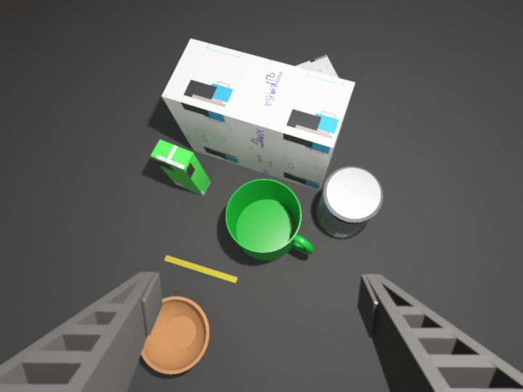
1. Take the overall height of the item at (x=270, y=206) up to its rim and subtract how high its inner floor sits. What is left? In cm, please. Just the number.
8.8
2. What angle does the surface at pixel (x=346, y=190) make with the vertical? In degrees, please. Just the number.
90
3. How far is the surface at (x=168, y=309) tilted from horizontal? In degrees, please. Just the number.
53
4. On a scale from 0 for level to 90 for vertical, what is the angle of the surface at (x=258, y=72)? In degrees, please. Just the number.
0
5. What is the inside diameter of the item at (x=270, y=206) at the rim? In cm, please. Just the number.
9.6
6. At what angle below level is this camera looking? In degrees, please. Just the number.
72
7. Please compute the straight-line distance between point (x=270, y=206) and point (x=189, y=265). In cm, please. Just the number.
15.3
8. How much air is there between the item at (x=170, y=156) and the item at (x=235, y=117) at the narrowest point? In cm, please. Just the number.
3.8
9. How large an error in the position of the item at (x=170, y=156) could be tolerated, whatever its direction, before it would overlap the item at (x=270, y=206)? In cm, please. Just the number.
6.7
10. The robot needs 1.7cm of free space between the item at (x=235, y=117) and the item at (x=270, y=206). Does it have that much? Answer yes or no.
Yes
